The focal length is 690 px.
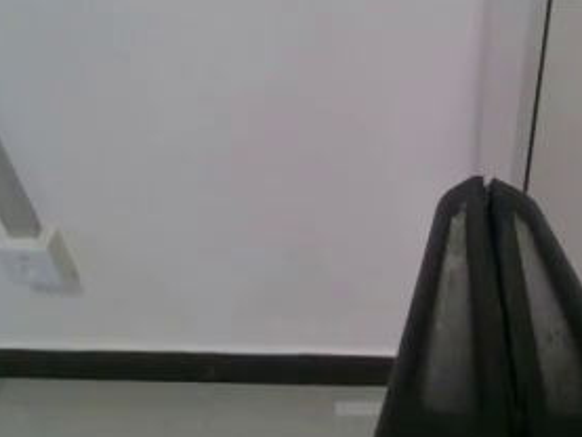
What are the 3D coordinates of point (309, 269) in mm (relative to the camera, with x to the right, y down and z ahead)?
(22, 58, 773)

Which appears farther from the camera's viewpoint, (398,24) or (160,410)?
(160,410)

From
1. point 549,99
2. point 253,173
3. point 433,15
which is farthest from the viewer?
point 253,173

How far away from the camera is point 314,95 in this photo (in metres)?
0.631

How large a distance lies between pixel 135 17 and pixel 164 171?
0.519 feet

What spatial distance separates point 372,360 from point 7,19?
531 mm

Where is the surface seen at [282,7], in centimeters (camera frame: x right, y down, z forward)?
(-0.6, -17.7, 58.8)

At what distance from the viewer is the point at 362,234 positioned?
0.726 m

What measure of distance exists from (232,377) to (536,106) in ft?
2.148

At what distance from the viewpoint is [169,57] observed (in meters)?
0.635

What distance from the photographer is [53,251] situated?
0.789 meters

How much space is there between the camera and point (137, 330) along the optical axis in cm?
87.9

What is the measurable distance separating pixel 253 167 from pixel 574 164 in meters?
0.388

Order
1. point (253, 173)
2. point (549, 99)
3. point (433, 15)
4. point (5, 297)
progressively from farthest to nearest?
point (5, 297) > point (253, 173) > point (433, 15) > point (549, 99)

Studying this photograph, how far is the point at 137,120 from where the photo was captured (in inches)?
26.87

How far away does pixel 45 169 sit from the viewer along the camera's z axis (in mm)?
737

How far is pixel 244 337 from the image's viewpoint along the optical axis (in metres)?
0.863

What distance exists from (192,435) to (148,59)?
18.54 inches

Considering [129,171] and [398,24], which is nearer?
[398,24]

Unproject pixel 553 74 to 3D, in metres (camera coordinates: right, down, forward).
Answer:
(0.129, -0.072, 0.323)

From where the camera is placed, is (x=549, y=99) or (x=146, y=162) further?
(x=146, y=162)

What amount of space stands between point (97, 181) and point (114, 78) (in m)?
0.124

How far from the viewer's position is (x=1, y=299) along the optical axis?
875mm
